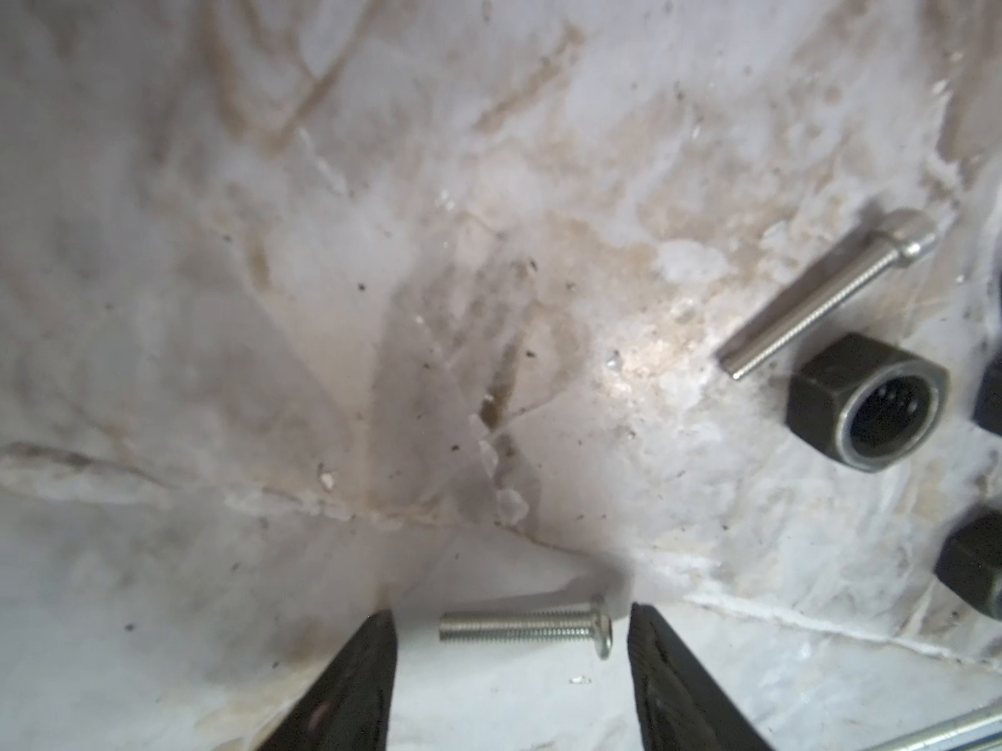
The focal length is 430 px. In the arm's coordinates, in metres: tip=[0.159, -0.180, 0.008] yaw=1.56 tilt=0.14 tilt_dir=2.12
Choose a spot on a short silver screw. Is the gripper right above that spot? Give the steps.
Short silver screw: pixel (525, 630)
Going straight down, the gripper lands at: (507, 628)
Gap right in the image: about 0.005 m
Gap up in the image: about -0.001 m
Image right, in the arm's axes = (cos(yaw), sin(yaw)) = (cos(1.56), sin(1.56)) = (0.011, 1.000)
Image up, in the arm's axes = (-sin(yaw), cos(yaw)) = (-1.000, 0.011)
Move = gap right * image right + gap up * image up = 0.005 * (0.011, 1.000) + (-0.001) * (-1.000, 0.011) = (0.001, 0.005) m
Target = tip + move = (0.159, -0.180) + (0.001, 0.005) = (0.160, -0.175) m
Length of the move = sqrt(0.001^2 + 0.005^2) = 0.005 m
Lined up (within 0.02 m)? 0.005 < 0.02, so yes
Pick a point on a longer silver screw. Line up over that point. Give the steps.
Longer silver screw: pixel (831, 292)
Going straight down, the gripper lands at: (507, 628)
Gap right in the image: about 0.055 m
Gap up in the image: about 0.071 m
Image right, in the arm's axes = (cos(yaw), sin(yaw)) = (cos(1.56), sin(1.56)) = (0.011, 1.000)
Image up, in the arm's axes = (-sin(yaw), cos(yaw)) = (-1.000, 0.011)
Move = gap right * image right + gap up * image up = 0.055 * (0.011, 1.000) + 0.071 * (-1.000, 0.011) = (-0.070, 0.056) m
Target = tip + move = (0.159, -0.180) + (-0.070, 0.056) = (0.089, -0.124) m
Length of the move = sqrt((-0.070)^2 + 0.056^2) = 0.090 m
Already lined up (within 0.02 m)? 0.090 >= 0.02, so no
